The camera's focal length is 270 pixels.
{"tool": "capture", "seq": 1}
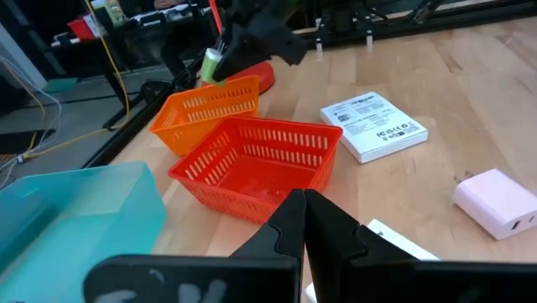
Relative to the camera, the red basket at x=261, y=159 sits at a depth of 35.1 centimetres.
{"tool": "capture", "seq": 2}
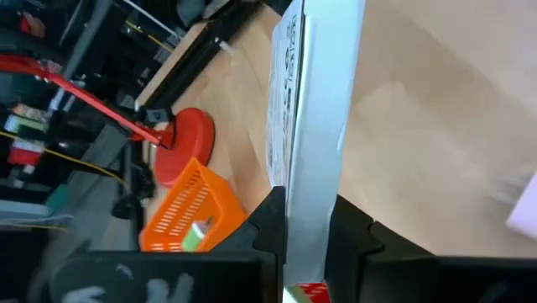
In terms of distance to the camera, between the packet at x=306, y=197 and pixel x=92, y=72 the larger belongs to pixel x=92, y=72.
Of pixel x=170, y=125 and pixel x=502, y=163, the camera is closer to pixel x=502, y=163.
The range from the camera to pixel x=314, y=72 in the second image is 6.9 centimetres.
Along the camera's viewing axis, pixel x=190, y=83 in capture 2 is 56.7 centimetres out.
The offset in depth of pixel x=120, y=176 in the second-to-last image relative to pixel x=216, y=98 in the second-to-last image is -14.2 centimetres.
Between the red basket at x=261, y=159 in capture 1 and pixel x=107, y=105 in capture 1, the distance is 348.7 centimetres.
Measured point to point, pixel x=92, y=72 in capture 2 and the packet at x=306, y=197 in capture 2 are 99.8 centimetres apart.
